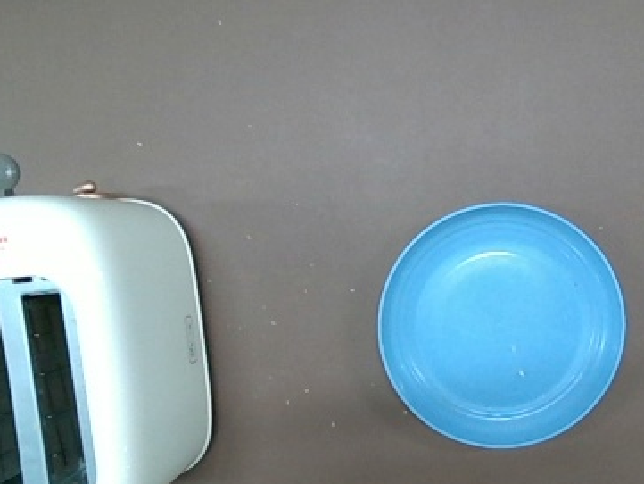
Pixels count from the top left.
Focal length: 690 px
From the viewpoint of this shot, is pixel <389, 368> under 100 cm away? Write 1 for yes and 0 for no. 1
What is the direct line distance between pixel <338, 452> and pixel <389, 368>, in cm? approx 9.3 cm
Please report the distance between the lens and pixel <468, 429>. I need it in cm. It's roughly 54.8 cm from the lens.
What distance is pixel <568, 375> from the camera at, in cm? Depth: 54.1 cm.
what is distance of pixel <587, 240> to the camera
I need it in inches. Somewhere near 20.6 in.
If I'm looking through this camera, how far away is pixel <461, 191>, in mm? 566 mm.
